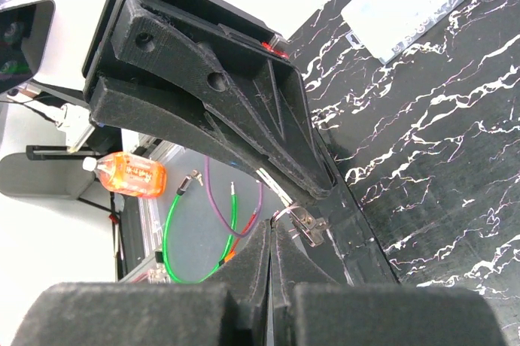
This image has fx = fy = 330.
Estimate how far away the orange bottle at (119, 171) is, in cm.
79.2
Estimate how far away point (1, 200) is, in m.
2.10
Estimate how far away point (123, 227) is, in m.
2.61
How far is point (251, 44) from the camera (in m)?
0.17
